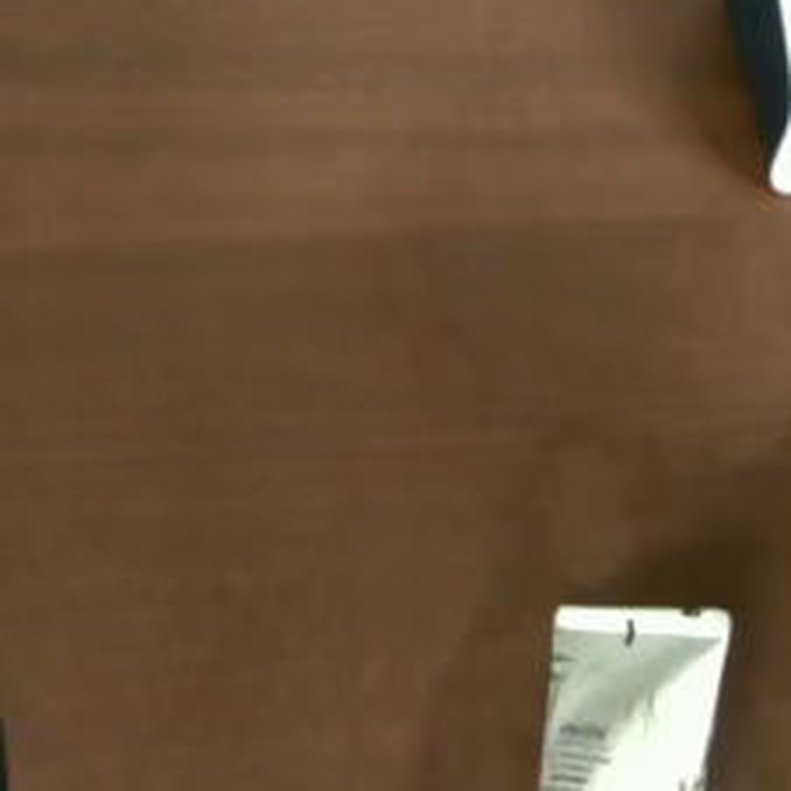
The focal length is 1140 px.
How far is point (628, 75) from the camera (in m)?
0.497
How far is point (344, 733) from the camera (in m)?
0.370
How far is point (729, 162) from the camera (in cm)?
48.6
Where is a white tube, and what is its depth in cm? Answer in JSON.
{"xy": [635, 652], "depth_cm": 34.2}
